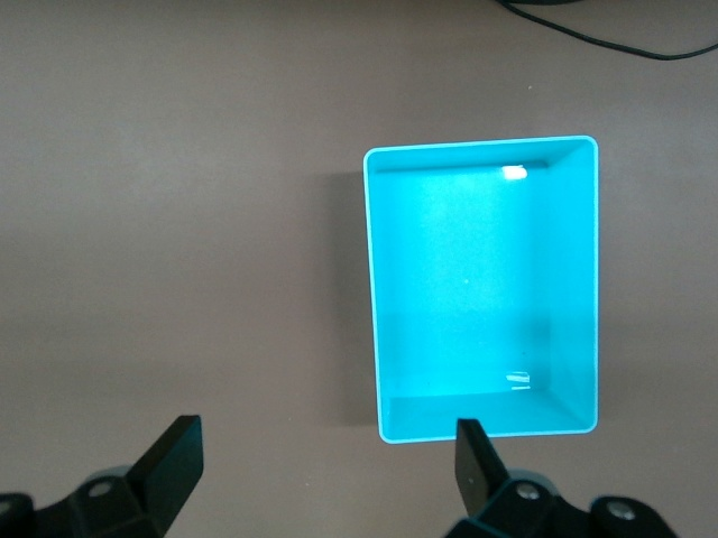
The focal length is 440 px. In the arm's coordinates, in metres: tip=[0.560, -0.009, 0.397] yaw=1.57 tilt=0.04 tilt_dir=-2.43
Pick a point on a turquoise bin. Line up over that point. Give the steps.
Turquoise bin: at (482, 229)
Where the gripper would land: (359, 291)
Error right in the picture ≈ 0.155 m
Error up in the picture ≈ 0.078 m
Picture right, in the arm's axes = (cos(yaw), sin(yaw)) = (cos(1.57), sin(1.57)) = (0.001, 1.000)
Picture up, in the arm's axes = (-sin(yaw), cos(yaw)) = (-1.000, 0.001)
Move = error right · picture right + error up · picture up = 0.155 · (0.001, 1.000) + 0.078 · (-1.000, 0.001) = (-0.078, 0.155) m
Target = tip + move = (0.560, -0.009) + (-0.078, 0.155) = (0.482, 0.146) m
Length of the move = √((-0.078)² + 0.155²) = 0.174 m
Lined up already (within 0.02 m)? 0.174 ≥ 0.02, so no
